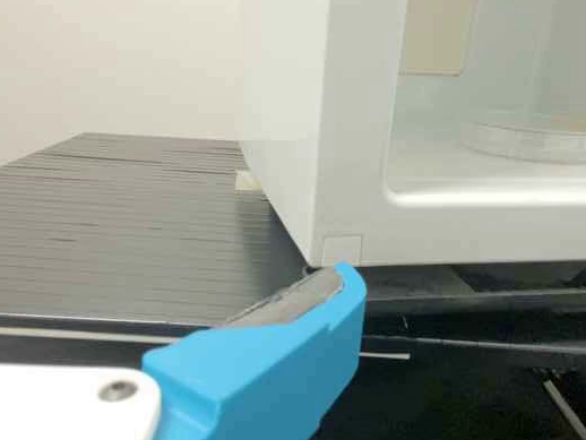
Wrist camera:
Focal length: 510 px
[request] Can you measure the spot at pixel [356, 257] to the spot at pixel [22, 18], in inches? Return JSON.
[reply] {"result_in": 36.1}
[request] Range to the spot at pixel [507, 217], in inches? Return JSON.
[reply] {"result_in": 9.8}
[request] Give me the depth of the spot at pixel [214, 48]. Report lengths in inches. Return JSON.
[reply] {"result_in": 36.3}
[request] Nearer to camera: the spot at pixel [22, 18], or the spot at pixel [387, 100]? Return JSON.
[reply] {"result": "spot at pixel [387, 100]"}
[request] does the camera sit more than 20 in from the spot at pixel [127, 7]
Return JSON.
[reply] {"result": true}
